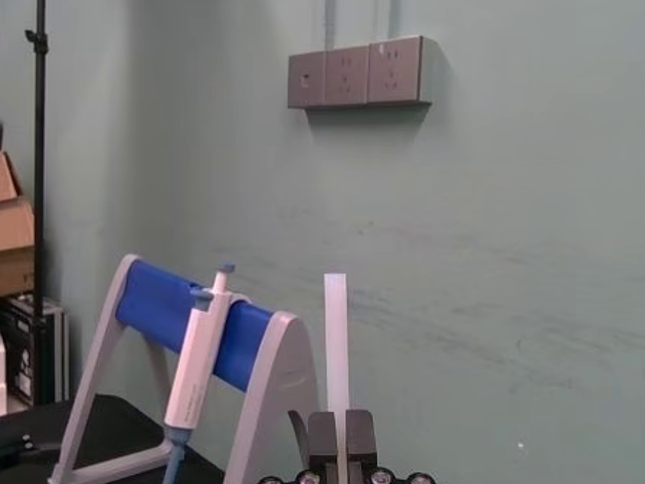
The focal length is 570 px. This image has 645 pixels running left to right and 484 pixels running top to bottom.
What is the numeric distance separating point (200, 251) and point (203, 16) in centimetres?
48.0

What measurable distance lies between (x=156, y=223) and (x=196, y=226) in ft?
0.544

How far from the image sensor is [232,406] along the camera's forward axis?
1113 millimetres

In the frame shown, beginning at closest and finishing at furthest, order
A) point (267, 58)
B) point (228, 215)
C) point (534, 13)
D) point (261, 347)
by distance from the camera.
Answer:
point (261, 347)
point (534, 13)
point (267, 58)
point (228, 215)

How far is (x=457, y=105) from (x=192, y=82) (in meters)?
0.635

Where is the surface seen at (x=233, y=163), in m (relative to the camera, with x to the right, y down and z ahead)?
(-0.171, -0.152, 1.087)

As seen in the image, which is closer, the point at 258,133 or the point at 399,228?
the point at 399,228

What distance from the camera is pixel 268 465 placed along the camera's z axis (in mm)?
1038

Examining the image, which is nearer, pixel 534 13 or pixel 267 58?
pixel 534 13

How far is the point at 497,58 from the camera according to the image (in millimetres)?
708

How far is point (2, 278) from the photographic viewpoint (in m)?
1.702

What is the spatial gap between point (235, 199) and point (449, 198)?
468 millimetres

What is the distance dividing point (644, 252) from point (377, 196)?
1.189 ft

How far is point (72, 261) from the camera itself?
164.0cm

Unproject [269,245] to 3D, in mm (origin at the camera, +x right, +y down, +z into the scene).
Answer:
(-96, 6, 1024)

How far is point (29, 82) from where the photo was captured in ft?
6.203

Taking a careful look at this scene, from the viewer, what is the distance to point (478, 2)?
2.369ft

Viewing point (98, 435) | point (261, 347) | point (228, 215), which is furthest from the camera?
point (228, 215)

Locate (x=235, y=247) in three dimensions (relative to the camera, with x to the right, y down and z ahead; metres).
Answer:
(-0.169, 0.009, 1.096)

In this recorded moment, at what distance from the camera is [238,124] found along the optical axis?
3.511 feet

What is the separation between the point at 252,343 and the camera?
482 millimetres

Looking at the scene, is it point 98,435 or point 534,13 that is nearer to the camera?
point 534,13

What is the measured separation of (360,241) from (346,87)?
0.233 metres
